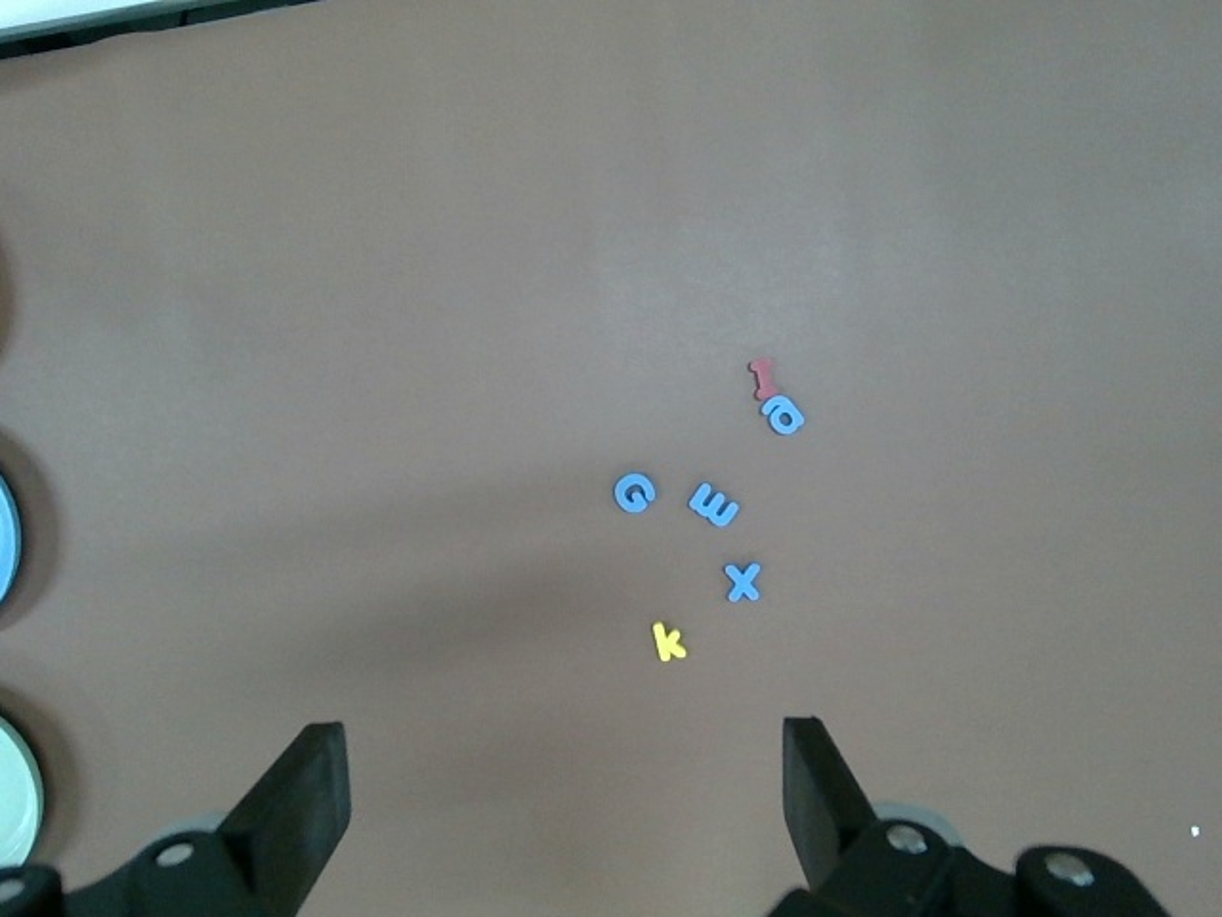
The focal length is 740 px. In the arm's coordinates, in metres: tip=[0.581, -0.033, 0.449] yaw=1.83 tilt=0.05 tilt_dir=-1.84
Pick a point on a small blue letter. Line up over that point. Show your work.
Small blue letter: pixel (634, 488)
Where the gripper would land: (618, 483)
Offset right in the picture ≈ 0.013 m
Offset up in the picture ≈ -0.003 m
Picture right, in the arm's axes = (cos(yaw), sin(yaw)) = (cos(1.83), sin(1.83)) = (-0.256, 0.967)
Picture up, in the arm's axes = (-sin(yaw), cos(yaw)) = (-0.967, -0.256)
Move = offset right * picture right + offset up * picture up = 0.013 * (-0.256, 0.967) + (-0.003) * (-0.967, -0.256) = (0.000, 0.013) m
Goal = tip + move = (0.581, -0.033) + (0.000, 0.013) = (0.581, -0.020) m
Length of the move = sqrt(0.000^2 + 0.013^2) = 0.013 m
Lined up already (within 0.02 m)? 0.013 < 0.02, so yes
